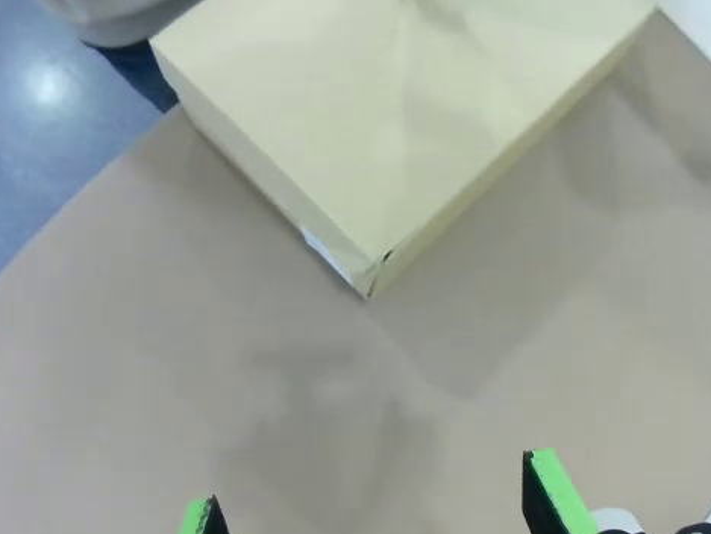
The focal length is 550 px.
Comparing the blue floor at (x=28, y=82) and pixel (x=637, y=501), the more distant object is the blue floor at (x=28, y=82).
